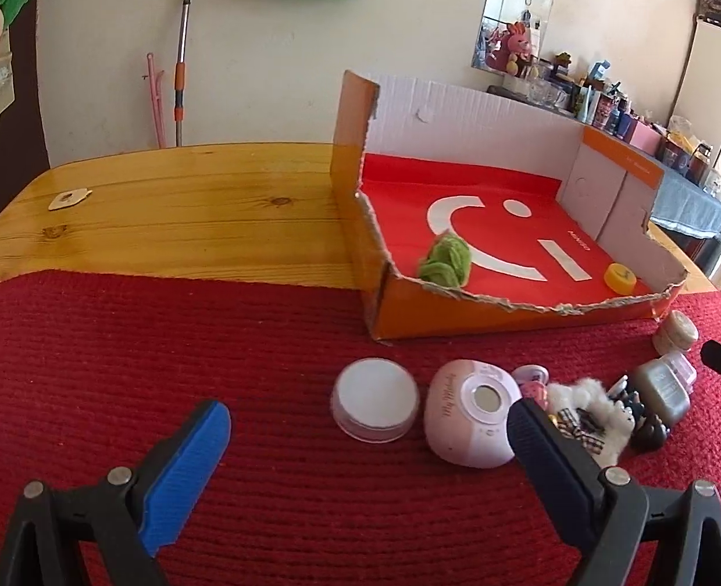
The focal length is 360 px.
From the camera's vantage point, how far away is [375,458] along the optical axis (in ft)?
0.454

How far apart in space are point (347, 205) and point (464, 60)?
4.119 ft

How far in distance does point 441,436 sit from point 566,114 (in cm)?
145.2

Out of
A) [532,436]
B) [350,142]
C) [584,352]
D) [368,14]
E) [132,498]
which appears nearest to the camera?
[132,498]

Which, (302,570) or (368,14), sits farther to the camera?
(368,14)

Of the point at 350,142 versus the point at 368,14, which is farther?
the point at 368,14

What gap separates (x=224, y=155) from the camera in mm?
372

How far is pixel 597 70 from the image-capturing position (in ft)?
3.494

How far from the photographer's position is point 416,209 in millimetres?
302

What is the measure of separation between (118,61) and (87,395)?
4.463ft

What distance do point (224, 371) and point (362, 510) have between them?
0.297ft

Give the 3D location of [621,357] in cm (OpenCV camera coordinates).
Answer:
(18.4, 4.4, 20.0)

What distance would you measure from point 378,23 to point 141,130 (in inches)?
37.35

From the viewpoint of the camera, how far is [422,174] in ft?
1.104

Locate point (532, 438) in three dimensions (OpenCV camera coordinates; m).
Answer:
(0.049, 0.041, 0.087)

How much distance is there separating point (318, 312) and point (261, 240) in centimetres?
8.8

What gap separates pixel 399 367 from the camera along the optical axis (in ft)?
0.534

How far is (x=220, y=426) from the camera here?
0.099m

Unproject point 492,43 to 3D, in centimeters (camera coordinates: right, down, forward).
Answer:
(50.1, -96.5, 105.6)

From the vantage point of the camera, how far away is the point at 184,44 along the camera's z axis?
85.7cm

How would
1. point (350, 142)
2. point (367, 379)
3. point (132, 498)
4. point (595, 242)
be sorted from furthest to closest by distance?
point (595, 242)
point (350, 142)
point (367, 379)
point (132, 498)

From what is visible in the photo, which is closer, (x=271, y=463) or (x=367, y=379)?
(x=271, y=463)

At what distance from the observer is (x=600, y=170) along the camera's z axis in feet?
1.004
